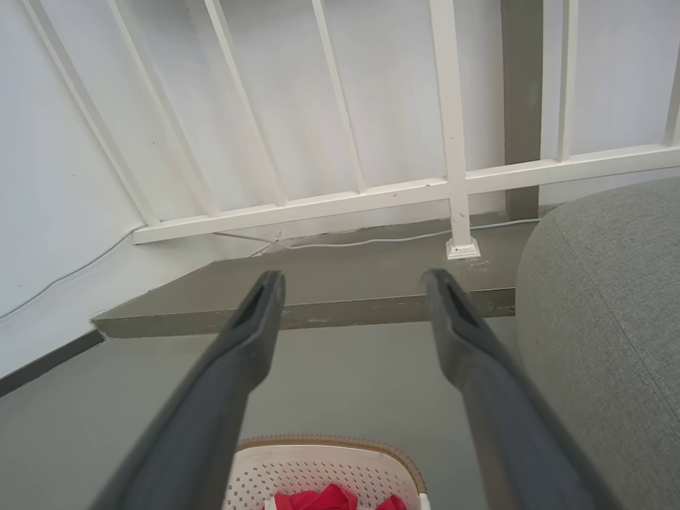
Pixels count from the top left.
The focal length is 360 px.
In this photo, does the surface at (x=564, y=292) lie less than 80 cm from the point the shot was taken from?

yes

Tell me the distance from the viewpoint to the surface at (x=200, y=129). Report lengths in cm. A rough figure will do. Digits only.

96

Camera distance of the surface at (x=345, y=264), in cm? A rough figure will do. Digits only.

89

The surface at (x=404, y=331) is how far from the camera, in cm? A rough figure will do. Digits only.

74

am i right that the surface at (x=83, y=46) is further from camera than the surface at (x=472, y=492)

yes

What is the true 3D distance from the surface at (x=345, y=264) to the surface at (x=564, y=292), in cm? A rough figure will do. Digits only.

59

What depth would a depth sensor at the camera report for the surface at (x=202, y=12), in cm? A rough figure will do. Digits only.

85

